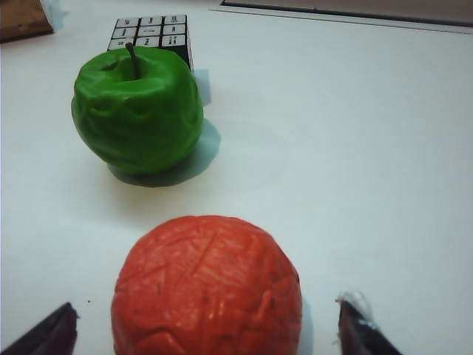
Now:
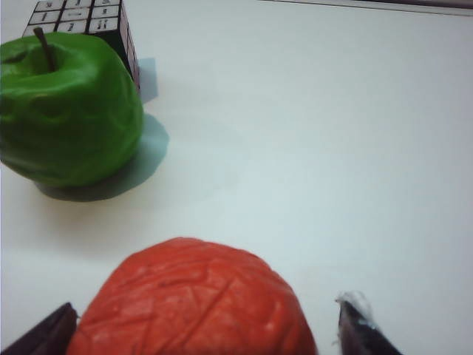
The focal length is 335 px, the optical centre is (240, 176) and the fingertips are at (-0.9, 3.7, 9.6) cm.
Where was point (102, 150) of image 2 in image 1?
[172, 144]
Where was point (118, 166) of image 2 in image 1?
[181, 158]
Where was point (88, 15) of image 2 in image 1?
[160, 32]
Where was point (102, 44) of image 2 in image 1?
[177, 58]
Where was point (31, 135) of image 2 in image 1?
[121, 128]
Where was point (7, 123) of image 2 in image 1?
[103, 118]
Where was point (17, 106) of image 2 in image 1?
[113, 105]
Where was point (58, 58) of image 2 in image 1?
[143, 67]
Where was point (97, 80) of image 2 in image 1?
[174, 87]
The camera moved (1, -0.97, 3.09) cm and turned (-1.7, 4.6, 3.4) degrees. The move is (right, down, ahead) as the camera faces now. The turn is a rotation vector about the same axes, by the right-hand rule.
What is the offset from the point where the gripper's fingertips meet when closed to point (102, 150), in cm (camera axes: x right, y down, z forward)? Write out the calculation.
Match in image 1: (172, 144)
Lens distortion: small
With the camera's turn undone = (172, 144) rotated by (1.7, -4.6, -3.4) degrees = (141, 138)
Shift in x = 141 − 102 = 39 px
Pixels from centre = 141 − 240 = -99 px
Depth = (focal length × move right − pixels from centre × move ahead) ÷ shift = (335 × 1 − (-99) × 3.09) ÷ 39 = (335 − (-305.91)) ÷ 39 = 640.91 ÷ 39 = 16.4 cm
Right of the camera = (x − centre x) × depth ÷ focal length = (102 − 240) × 16.4 ÷ 335 = -6.8 cm
Down from the camera = (y − centre y) × depth ÷ focal length = (150 − 176) × 16.4 ÷ 335 = -1.3 cm
From the fingertips = (right, down, depth) − fingertips = (-6.8, -1.3, 16.4) − (-0.9, 3.7, 9.6) = (-5.9, -5.0, 6.8) cm
Between the fingers? no
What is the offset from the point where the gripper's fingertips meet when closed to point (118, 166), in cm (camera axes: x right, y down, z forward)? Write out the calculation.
Match in image 1: (181, 158)
Lens distortion: small
With the camera's turn undone = (181, 158) rotated by (1.7, -4.6, -3.4) degrees = (151, 152)
Shift in x = 151 − 118 = 33 px
Pixels from centre = 151 − 240 = -89 px
Depth = (focal length × move right − pixels from centre × move ahead) ÷ shift = (335 × 1 − (-89) × 3.09) ÷ 33 = (335 − (-275.01)) ÷ 33 = 610.01 ÷ 33 = 18.5 cm
Right of the camera = (x − centre x) × depth ÷ focal length = (118 − 240) × 18.5 ÷ 335 = -6.7 cm
Down from the camera = (y − centre y) × depth ÷ focal length = (166 − 176) × 18.5 ÷ 335 = -0.6 cm
From the fingertips = (right, down, depth) − fingertips = (-6.7, -0.6, 18.5) − (-0.9, 3.7, 9.6) = (-5.8, -4.3, 8.9) cm
Between the fingers? no
